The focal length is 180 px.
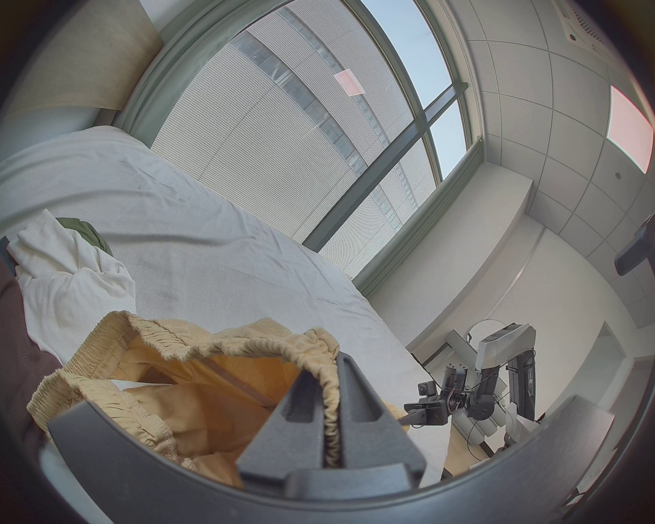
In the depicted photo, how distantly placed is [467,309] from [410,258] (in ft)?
3.83

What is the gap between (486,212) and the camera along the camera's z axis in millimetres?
1656

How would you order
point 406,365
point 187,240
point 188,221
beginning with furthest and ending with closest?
point 406,365, point 188,221, point 187,240

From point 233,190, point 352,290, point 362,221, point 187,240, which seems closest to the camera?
point 187,240

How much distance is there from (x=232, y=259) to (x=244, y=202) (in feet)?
2.64

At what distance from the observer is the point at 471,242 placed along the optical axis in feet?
5.53

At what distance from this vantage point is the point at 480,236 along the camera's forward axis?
163.8 centimetres

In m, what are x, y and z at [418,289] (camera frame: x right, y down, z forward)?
(1.045, 0.308, 1.885)

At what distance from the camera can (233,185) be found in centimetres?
101.8

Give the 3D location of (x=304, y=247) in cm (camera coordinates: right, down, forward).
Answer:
(-16.8, -11.2, 132.2)

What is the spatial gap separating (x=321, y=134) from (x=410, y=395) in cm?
156.3

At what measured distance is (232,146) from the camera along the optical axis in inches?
34.53

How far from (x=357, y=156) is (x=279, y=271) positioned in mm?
1204

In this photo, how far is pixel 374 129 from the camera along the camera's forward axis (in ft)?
4.05

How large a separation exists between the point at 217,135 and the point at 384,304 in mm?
2216

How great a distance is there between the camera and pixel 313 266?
3.506ft

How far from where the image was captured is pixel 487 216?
5.367 ft

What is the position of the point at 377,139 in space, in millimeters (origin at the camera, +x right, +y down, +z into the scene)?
(430, -1057, 1301)

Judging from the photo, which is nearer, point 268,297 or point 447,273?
point 268,297

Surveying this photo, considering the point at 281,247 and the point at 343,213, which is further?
the point at 343,213

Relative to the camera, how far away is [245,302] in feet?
1.29

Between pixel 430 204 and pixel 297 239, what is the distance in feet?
4.94

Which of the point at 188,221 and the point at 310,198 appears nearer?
the point at 188,221
